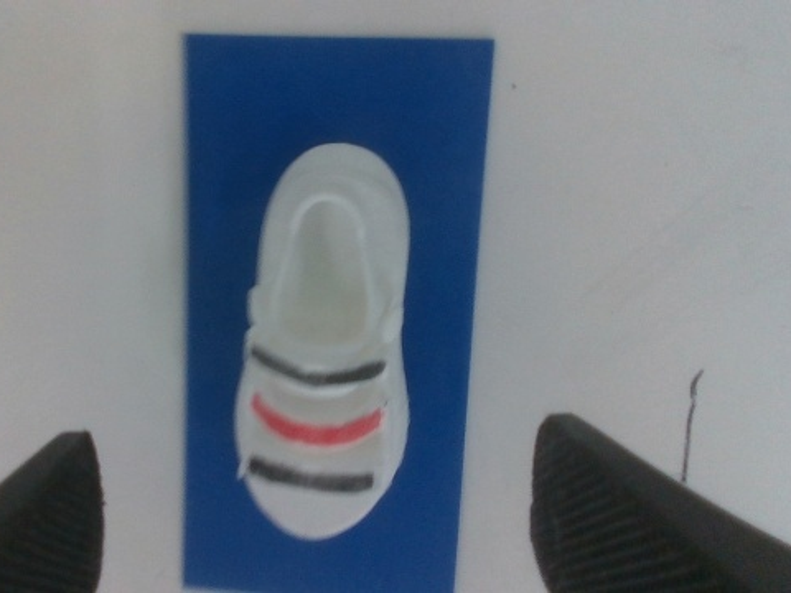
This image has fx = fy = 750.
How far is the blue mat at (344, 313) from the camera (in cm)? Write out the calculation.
Real size ≈ 9.5 cm
Endpoints: (187, 313), (472, 314)
Apparent size = √((472 - 187)² + (314 - 313)²) = 285 px
Depth = focal length × real size / apparent size = 750 × 9.5 / 285 = 25.0 cm
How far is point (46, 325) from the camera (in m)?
0.262
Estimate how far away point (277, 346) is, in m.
0.226
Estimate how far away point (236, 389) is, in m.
0.254
